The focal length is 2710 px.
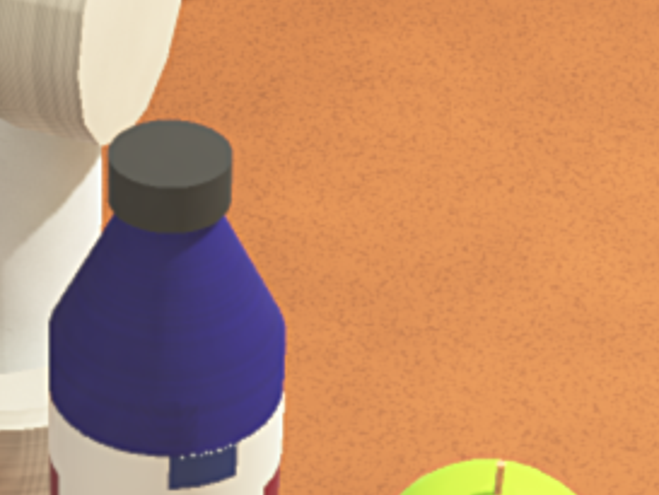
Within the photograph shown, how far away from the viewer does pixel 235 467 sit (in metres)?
0.669

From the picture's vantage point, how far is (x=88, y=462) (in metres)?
0.668

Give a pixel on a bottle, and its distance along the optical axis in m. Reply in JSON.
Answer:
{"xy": [165, 457], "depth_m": 0.659}

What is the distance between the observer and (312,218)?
929mm

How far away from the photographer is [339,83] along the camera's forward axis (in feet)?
3.291
